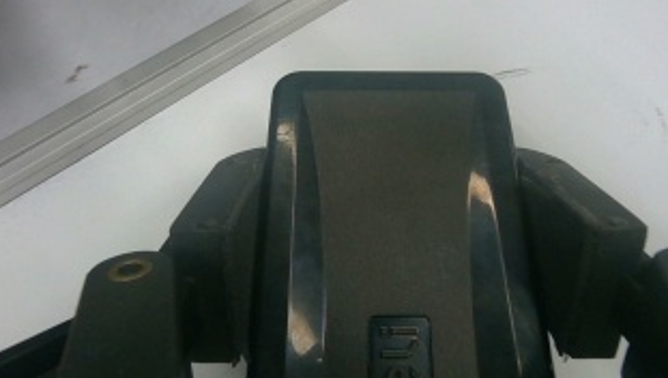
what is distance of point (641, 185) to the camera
4.9 inches

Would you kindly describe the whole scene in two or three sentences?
A dark, rounded rectangular object with glossy edges and a matte central panel sits in the middle of the view, with dark gripper parts on both sides. Behind it is a plain, pale surface with a few dark marks. A grey metallic-looking strip runs diagonally across the upper left.

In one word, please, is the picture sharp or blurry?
Blurry

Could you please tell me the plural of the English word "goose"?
Geese

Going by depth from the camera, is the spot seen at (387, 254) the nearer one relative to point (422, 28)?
yes

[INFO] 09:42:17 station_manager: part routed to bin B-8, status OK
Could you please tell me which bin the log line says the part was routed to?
Bin B-8

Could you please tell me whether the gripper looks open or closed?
Open, with its fingers spread apart

